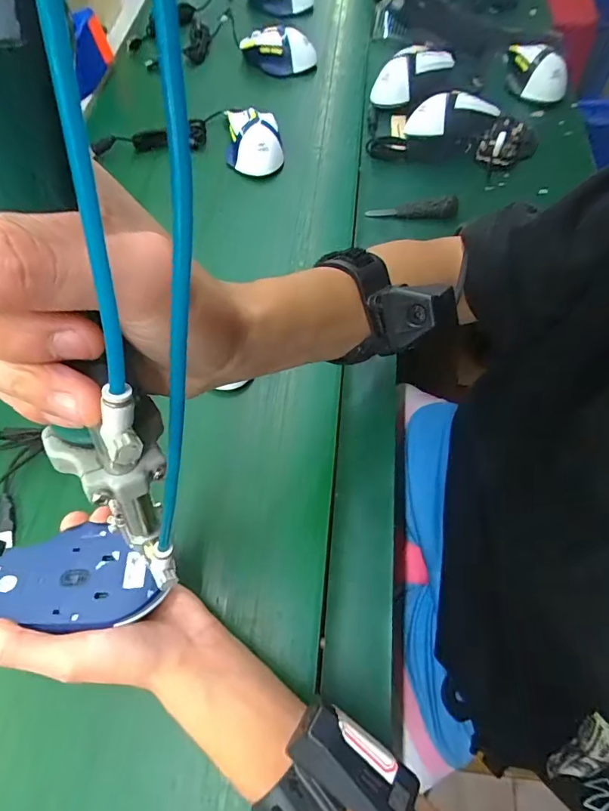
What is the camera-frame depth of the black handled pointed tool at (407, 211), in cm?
51.1
